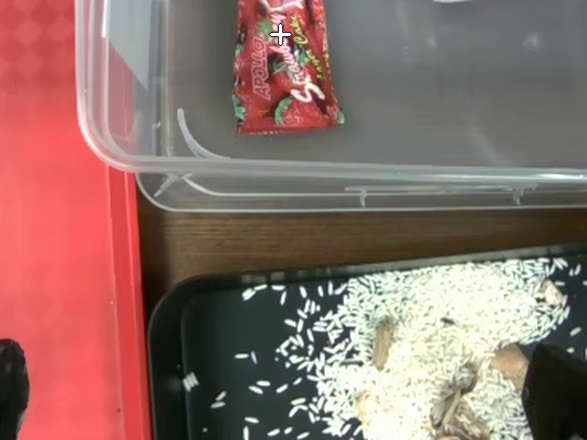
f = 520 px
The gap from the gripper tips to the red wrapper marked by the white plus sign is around 20.3 cm.
